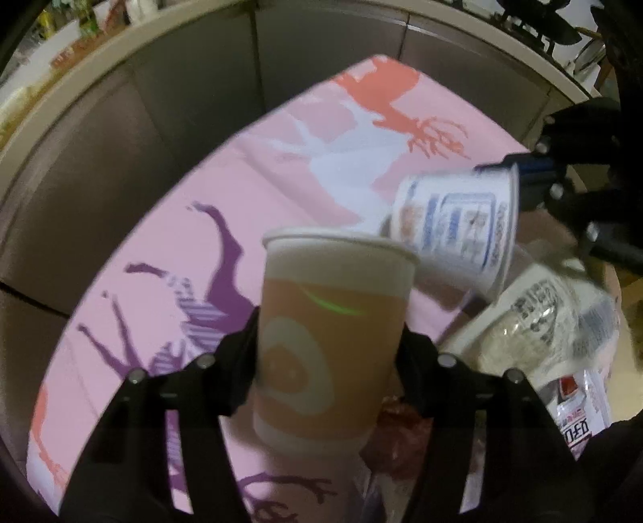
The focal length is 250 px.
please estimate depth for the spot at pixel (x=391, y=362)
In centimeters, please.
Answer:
8.7 cm
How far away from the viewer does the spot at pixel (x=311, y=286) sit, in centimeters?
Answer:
8.0 cm
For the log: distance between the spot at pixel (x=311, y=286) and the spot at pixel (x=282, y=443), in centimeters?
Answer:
6.6 cm
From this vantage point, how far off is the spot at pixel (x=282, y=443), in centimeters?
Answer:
7.6 cm
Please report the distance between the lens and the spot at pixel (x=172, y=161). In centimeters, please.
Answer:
42.3 cm
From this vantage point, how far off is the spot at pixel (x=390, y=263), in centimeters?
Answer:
8.1 cm
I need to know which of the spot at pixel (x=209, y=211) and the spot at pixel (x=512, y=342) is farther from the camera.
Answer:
the spot at pixel (x=209, y=211)
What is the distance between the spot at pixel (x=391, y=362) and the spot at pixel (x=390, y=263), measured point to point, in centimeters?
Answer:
3.9 cm
